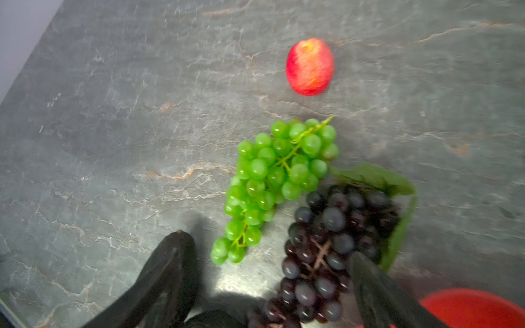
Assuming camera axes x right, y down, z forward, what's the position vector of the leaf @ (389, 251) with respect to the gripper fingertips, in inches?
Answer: (4.0, 0.7, 2.1)
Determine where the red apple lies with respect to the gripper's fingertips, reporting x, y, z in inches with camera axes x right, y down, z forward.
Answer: (2.0, -6.0, 4.1)
